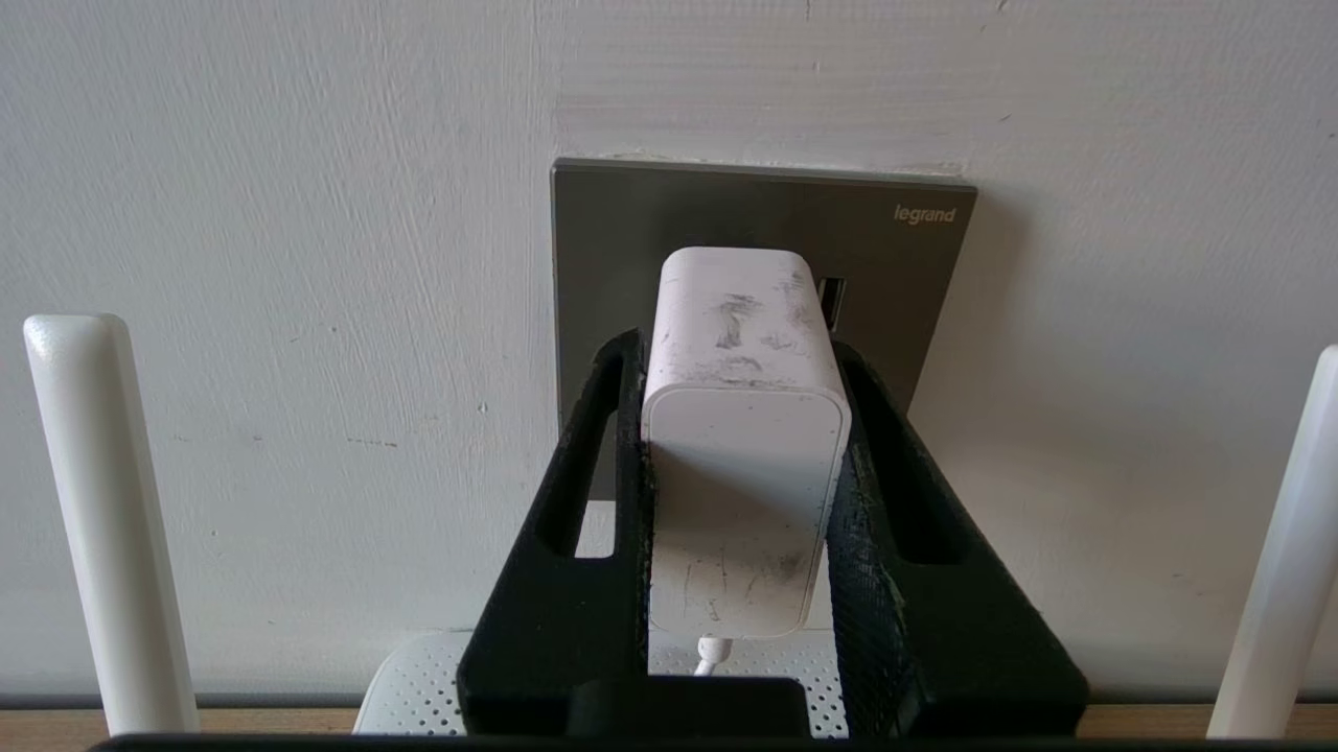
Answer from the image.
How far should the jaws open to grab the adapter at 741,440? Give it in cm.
3 cm
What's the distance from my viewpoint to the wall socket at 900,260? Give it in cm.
15 cm
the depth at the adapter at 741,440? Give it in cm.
10 cm
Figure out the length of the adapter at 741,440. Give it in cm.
7 cm
